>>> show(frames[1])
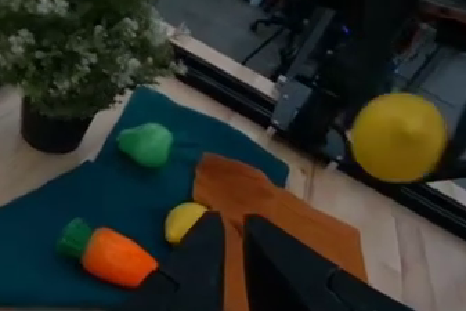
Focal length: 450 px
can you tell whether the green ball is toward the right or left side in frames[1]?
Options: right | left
left
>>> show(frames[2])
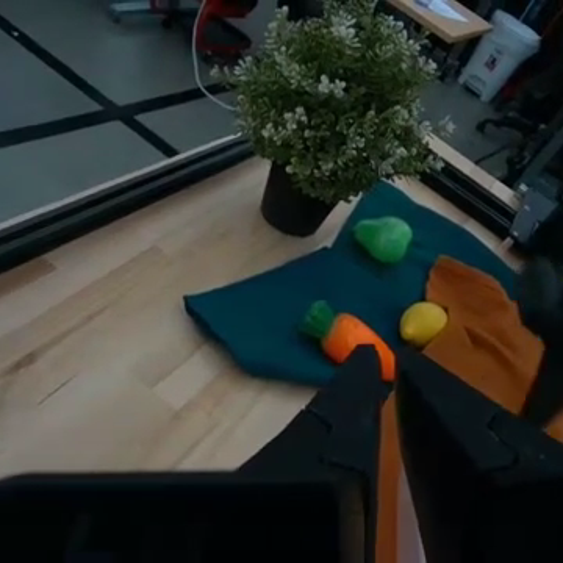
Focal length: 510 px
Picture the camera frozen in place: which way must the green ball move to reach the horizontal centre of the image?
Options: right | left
left
